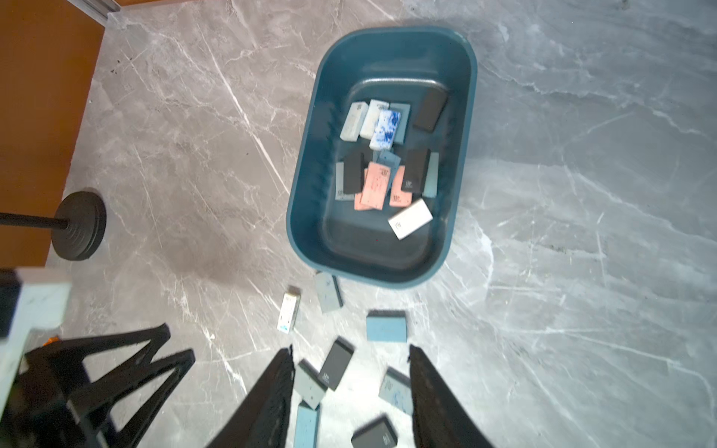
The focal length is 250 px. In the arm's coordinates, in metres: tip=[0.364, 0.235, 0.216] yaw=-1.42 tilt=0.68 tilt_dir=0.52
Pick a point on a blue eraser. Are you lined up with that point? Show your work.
Blue eraser: at (387, 329)
Going straight down, the gripper lands at: (400, 295)
Offset right in the picture: about -0.015 m
Offset up in the picture: about -0.033 m
Picture right, in the arm's axes = (cos(yaw), sin(yaw)) = (cos(-1.42), sin(-1.42)) = (0.150, -0.989)
Picture up, in the arm's axes = (-sin(yaw), cos(yaw)) = (0.989, 0.150)
Move = offset right * picture right + offset up * picture up = -0.015 * (0.150, -0.989) + (-0.033) * (0.989, 0.150) = (-0.035, 0.010) m
Goal = tip + move = (0.364, 0.235) + (-0.035, 0.010) = (0.329, 0.245) m
Length of the move = sqrt((-0.035)^2 + 0.010^2) = 0.036 m
Lined up (within 0.02 m)? 0.036 >= 0.02, so no
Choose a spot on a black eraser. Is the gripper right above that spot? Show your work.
Black eraser: at (434, 100)
Going straight down, the gripper lands at: (400, 295)
Offset right in the picture: about 0.045 m
Offset up in the picture: about 0.210 m
Picture right, in the arm's axes = (cos(yaw), sin(yaw)) = (cos(-1.42), sin(-1.42)) = (0.150, -0.989)
Picture up, in the arm's axes = (-sin(yaw), cos(yaw)) = (0.989, 0.150)
Move = offset right * picture right + offset up * picture up = 0.045 * (0.150, -0.989) + 0.210 * (0.989, 0.150) = (0.214, -0.013) m
Goal = tip + move = (0.364, 0.235) + (0.214, -0.013) = (0.578, 0.222) m
Length of the move = sqrt(0.214^2 + (-0.013)^2) = 0.214 m
Lined up (within 0.02 m)? 0.214 >= 0.02, so no
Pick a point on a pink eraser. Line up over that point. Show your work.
Pink eraser: at (379, 173)
Going straight down, the gripper lands at: (400, 295)
Offset right in the picture: about -0.016 m
Offset up in the picture: about 0.123 m
Picture right, in the arm's axes = (cos(yaw), sin(yaw)) = (cos(-1.42), sin(-1.42)) = (0.150, -0.989)
Picture up, in the arm's axes = (-sin(yaw), cos(yaw)) = (0.989, 0.150)
Move = offset right * picture right + offset up * picture up = -0.016 * (0.150, -0.989) + 0.123 * (0.989, 0.150) = (0.119, 0.034) m
Goal = tip + move = (0.364, 0.235) + (0.119, 0.034) = (0.483, 0.269) m
Length of the move = sqrt(0.119^2 + 0.034^2) = 0.124 m
Already lined up (within 0.02 m)? 0.124 >= 0.02, so no
